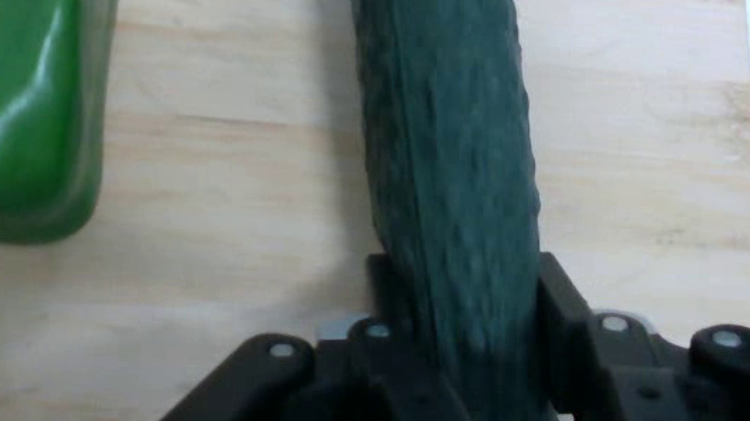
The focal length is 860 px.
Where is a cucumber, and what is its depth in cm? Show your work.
Pixel: (443, 120)
Edge pixels: (366, 157), (530, 139)
Size in pixels = sqrt((530 - 366)^2 + (157 - 139)^2) = 165 px
True size ≈ 3.5 cm
Depth = focal length * true size / size in pixels = 860 * 3.5 / 165 = 18.2 cm
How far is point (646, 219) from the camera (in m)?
0.229
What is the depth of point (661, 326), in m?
0.221
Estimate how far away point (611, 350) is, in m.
0.138
